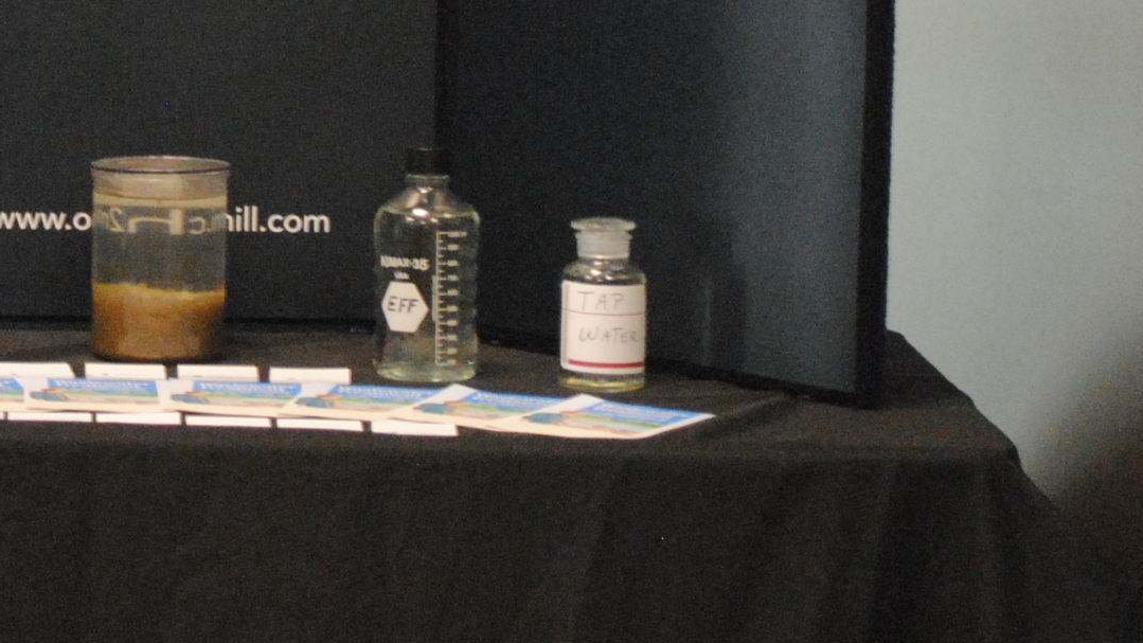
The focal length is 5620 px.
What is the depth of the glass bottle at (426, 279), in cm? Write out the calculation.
Endpoints: (426, 146), (426, 382)
Actual size ≈ 23.7 cm
Size in the image = 382 − 146 = 236 px
Distance = focal length × actual size / size in the image = 5620 × 23.7 / 236 = 564.4 cm
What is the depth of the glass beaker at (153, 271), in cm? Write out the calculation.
Endpoints: (161, 155), (161, 362)
Actual size ≈ 21.2 cm
Size in the image = 362 − 155 = 207 px
Distance = focal length × actual size / size in the image = 5620 × 21.2 / 207 = 575.6 cm
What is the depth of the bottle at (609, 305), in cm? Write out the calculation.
Endpoints: (603, 217), (603, 393)
Actual size ≈ 17.5 cm
Size in the image = 393 − 217 = 176 px
Distance = focal length × actual size / size in the image = 5620 × 17.5 / 176 = 558.8 cm
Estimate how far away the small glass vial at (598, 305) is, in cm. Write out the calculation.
Endpoints: (603, 217), (603, 393)
Actual size ≈ 17.5 cm
Size in the image = 393 − 217 = 176 px
Distance = focal length × actual size / size in the image = 5620 × 17.5 / 176 = 558.8 cm
